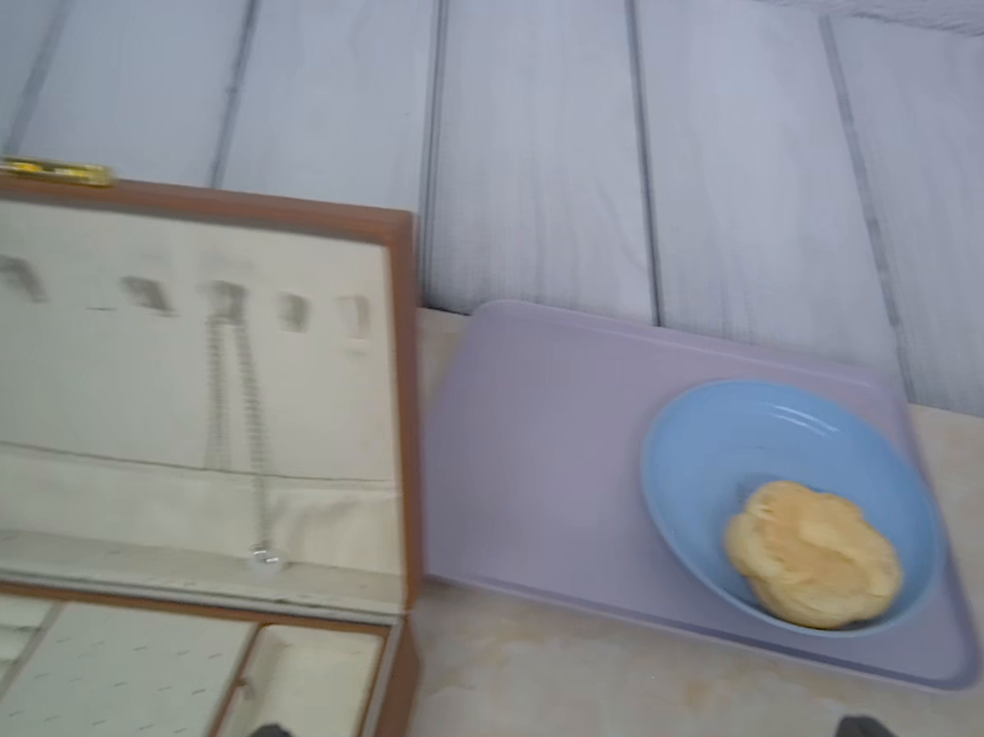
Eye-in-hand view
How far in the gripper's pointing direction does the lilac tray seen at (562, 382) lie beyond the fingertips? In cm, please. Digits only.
36.2
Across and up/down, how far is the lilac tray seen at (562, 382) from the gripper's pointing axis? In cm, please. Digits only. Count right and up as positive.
(-0.3, -9.8)
